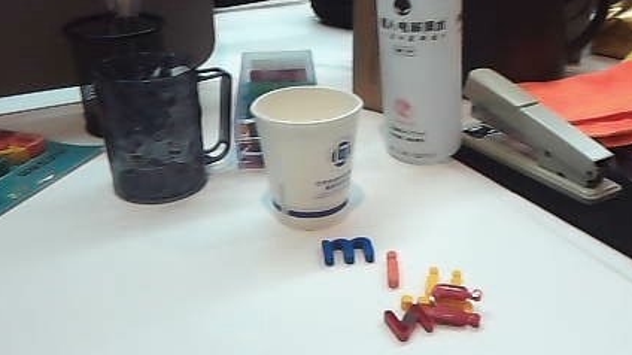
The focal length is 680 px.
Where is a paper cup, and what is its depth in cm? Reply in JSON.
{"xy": [304, 161], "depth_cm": 44.9}
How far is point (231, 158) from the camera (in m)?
0.587
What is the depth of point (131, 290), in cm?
41.4
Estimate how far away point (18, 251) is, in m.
0.456
